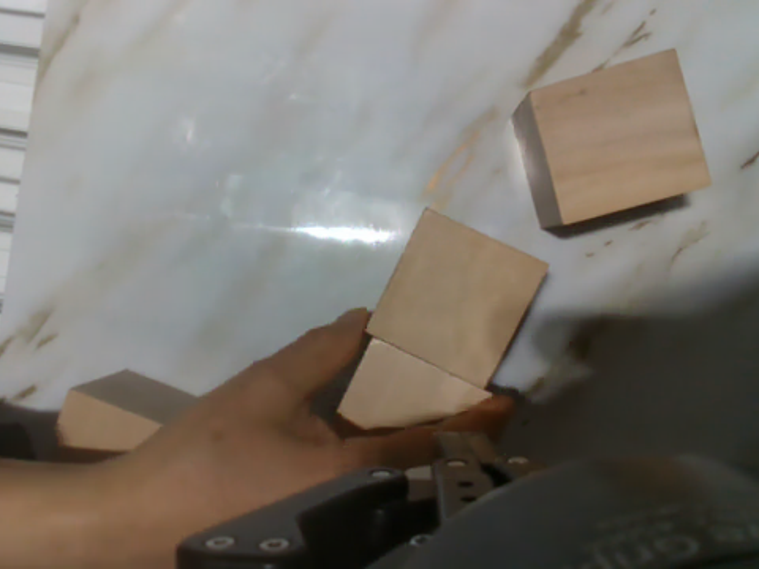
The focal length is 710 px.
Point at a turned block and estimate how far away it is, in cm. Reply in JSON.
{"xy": [116, 408], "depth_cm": 32.5}
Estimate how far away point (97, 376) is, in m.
0.388
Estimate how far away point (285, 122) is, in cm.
37.2
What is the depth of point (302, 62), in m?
0.370
